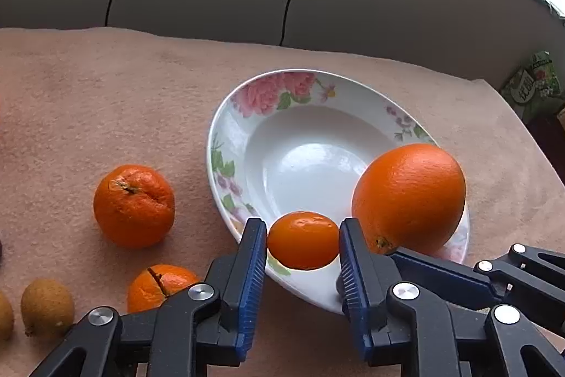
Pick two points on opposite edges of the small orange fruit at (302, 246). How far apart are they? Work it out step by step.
Physical span ≈ 2.2 cm
Edge pixels: (302, 212), (302, 270)
Span in the image = 270 - 212 = 58 px
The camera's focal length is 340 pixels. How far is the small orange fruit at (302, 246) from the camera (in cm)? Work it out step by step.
Distance from the camera = focal length · physical span / span in the image = 340 · 2.2 / 58 = 12.9 cm
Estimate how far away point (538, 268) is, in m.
0.125
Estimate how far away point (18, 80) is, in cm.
17.6
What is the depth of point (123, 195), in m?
0.134
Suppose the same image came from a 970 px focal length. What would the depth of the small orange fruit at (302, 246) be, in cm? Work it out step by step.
Distance from the camera = focal length · physical span / span in the image = 970 · 2.2 / 58 = 36.8 cm
